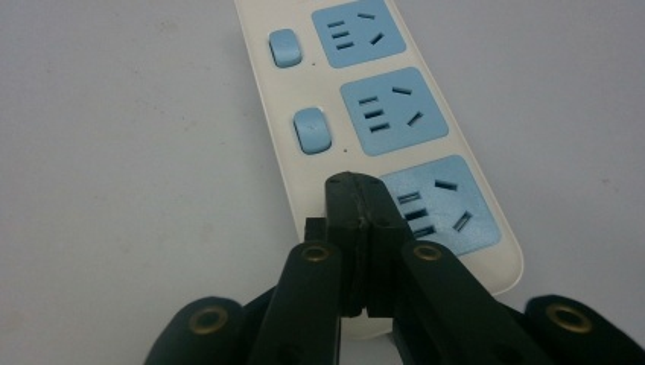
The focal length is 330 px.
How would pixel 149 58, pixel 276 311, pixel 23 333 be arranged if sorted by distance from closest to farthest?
pixel 276 311, pixel 23 333, pixel 149 58

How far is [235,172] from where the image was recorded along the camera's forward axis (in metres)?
0.153

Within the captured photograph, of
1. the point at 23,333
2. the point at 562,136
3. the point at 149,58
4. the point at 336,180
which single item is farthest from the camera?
the point at 149,58

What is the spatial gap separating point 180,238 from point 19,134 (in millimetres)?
103

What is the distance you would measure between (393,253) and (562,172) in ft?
0.398

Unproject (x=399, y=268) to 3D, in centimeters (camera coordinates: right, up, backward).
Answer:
(1.7, -1.9, -7.3)

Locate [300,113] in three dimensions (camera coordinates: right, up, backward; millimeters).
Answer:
(-8, 26, -127)

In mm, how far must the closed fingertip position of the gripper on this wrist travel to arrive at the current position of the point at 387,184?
16

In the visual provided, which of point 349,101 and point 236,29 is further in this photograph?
point 236,29

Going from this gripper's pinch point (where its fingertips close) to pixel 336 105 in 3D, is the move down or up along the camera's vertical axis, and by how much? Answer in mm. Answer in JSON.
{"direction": "up", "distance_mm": 37}

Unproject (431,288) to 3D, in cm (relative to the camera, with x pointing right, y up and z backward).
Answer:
(2.0, -2.0, -6.2)

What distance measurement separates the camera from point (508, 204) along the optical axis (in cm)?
14.5

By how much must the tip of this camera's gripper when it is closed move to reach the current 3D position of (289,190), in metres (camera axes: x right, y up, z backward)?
(-0.020, 0.003, -0.007)

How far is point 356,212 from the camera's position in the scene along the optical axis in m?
0.082

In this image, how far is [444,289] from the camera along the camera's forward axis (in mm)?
61

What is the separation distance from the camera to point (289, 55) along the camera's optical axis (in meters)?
0.138

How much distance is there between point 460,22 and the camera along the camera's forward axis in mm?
184

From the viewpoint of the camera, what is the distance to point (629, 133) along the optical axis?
6.18 inches

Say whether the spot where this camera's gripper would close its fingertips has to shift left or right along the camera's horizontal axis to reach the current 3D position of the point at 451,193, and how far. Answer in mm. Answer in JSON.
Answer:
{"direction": "right", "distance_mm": 37}

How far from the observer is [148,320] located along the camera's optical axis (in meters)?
0.130

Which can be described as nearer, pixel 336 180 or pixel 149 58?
pixel 336 180

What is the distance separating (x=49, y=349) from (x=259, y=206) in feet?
0.317

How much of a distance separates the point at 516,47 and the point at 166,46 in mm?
191

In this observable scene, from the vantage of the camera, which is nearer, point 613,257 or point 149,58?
point 613,257

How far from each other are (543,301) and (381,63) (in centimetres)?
10.6

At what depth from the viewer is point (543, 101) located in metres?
0.164
